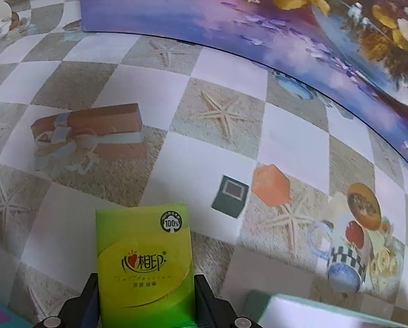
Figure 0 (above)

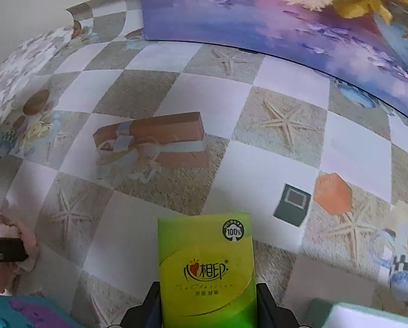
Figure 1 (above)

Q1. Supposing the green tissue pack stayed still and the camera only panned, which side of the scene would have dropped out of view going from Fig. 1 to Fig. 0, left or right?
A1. left

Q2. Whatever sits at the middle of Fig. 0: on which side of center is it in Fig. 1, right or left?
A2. right

